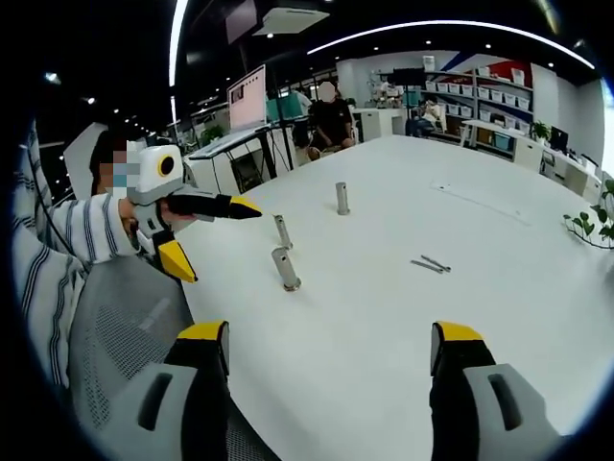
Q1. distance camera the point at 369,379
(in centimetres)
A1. Estimated at 16.2 centimetres.

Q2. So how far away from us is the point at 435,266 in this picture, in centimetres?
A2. About 26.1 centimetres from the camera.

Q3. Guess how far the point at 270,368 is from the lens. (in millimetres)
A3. It's roughly 186 millimetres from the lens.

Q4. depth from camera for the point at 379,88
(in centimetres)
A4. Its depth is about 391.1 centimetres.

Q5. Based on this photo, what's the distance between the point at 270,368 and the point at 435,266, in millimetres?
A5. Somewhere around 257 millimetres.

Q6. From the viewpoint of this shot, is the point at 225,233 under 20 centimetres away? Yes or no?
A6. No.

